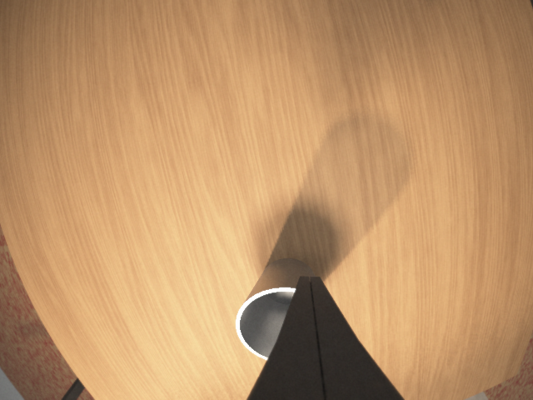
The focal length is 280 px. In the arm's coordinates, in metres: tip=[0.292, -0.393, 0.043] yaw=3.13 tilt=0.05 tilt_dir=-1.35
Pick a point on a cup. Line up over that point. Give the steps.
Cup: at (269, 307)
Where the gripper would land: (303, 216)
Gap right in the image ≈ -0.032 m
Gap up in the image ≈ -0.092 m
Image right, in the arm's axes = (cos(yaw), sin(yaw)) = (cos(3.13), sin(3.13)) = (-1.000, 0.012)
Image up, in the arm's axes = (-sin(yaw), cos(yaw)) = (-0.012, -1.000)
Move = gap right · image right + gap up · image up = -0.032 · (-1.000, 0.012) + (-0.092) · (-0.012, -1.000) = (0.033, 0.092) m
Target = tip + move = (0.292, -0.393) + (0.033, 0.092) = (0.325, -0.301) m
Distance to move = √(0.033² + 0.092²) = 0.098 m
Lined up before the move (within 0.02 m)? 0.098 ≥ 0.02, so no
